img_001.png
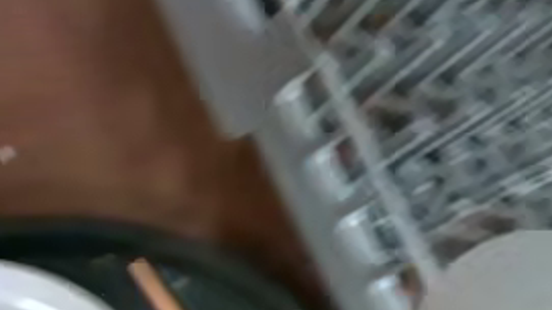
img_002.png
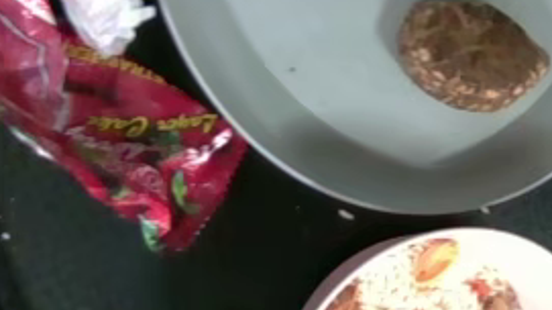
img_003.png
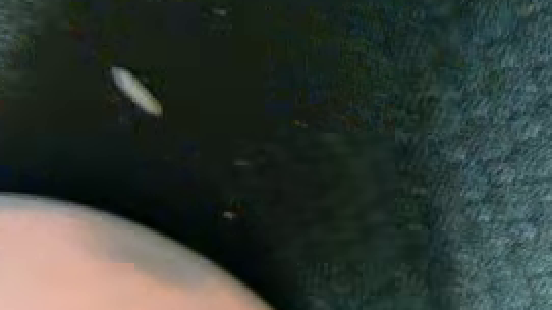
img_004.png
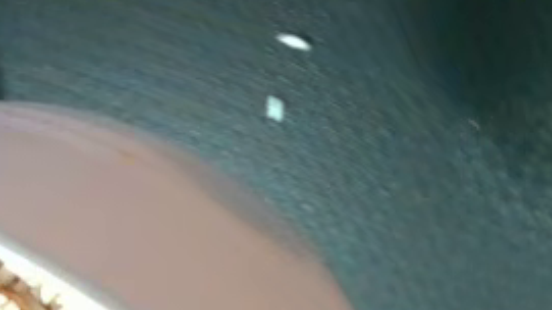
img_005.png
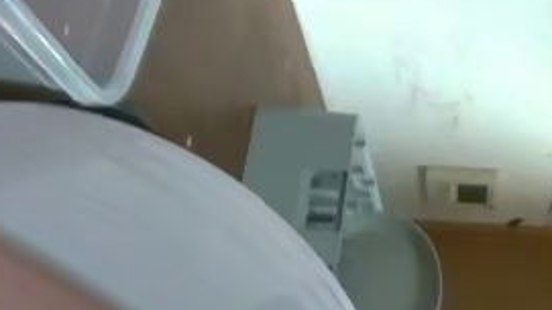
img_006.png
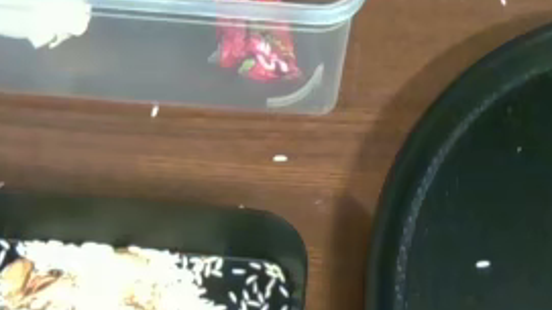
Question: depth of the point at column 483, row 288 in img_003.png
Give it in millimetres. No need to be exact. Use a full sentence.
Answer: The camera is separated from the point at column 483, row 288 in img_003.png by 93 mm.

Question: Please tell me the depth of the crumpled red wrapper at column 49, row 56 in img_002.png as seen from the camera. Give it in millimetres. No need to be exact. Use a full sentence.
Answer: Seen from the camera, the crumpled red wrapper at column 49, row 56 in img_002.png lies at a depth of 207 mm.

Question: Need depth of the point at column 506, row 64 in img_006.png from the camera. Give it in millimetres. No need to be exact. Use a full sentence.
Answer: The point at column 506, row 64 in img_006.png appears at a camera distance of 363 mm.

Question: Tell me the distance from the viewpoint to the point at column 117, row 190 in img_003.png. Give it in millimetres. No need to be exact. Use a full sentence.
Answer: The point at column 117, row 190 in img_003.png has a depth from the camera of 105 mm.

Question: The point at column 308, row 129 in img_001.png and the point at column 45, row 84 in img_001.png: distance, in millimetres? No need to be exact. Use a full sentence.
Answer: A string stretched from the point at column 308, row 129 in img_001.png to the point at column 45, row 84 in img_001.png would measure 145 mm.

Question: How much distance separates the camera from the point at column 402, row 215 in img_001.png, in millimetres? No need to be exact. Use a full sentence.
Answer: The point at column 402, row 215 in img_001.png appears at a camera distance of 338 mm.

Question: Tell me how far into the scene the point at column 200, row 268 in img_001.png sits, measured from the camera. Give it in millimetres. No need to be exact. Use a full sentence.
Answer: Measured from the camera, the point at column 200, row 268 in img_001.png is 376 mm away.

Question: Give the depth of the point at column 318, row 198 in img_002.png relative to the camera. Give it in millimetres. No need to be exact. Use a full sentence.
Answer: The z-distance from the camera to the point at column 318, row 198 in img_002.png is 243 mm.

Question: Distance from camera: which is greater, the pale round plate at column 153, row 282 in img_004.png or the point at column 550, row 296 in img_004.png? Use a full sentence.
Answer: Checking the pale round plate at column 153, row 282 in img_004.png against the point at column 550, row 296 in img_004.png, the farther from the camera turns out to be the point at column 550, row 296 in img_004.png.

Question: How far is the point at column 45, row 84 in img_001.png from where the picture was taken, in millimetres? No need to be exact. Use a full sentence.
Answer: The z-distance from the camera to the point at column 45, row 84 in img_001.png is 397 mm.

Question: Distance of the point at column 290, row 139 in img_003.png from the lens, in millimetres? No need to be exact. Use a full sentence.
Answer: The point at column 290, row 139 in img_003.png is at a depth of 92 mm.

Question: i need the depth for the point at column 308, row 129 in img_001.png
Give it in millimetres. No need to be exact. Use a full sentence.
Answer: Seen from the camera, the point at column 308, row 129 in img_001.png lies at a depth of 382 mm.

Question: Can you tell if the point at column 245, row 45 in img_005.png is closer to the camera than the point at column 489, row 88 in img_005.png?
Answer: Yes

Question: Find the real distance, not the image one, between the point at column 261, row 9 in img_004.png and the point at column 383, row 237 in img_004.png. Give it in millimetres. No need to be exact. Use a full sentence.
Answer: The distance separating the point at column 261, row 9 in img_004.png and the point at column 383, row 237 in img_004.png is roughly 69 mm.

